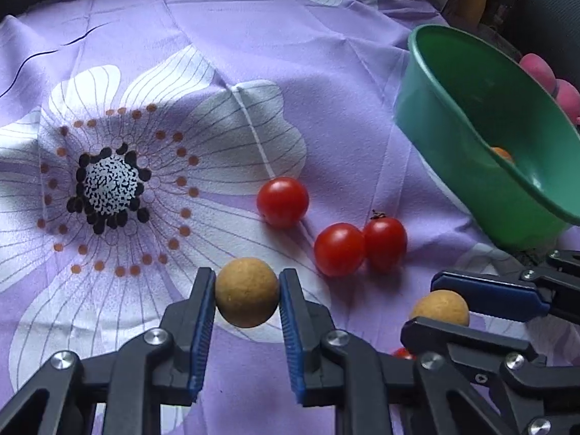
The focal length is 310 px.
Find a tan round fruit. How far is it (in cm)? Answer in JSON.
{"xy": [247, 299], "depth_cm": 10.6}
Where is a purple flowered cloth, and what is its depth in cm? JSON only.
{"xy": [148, 33], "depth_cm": 26.1}
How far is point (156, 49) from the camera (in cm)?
24.1
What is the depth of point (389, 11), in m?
0.368
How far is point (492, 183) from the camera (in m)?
0.135
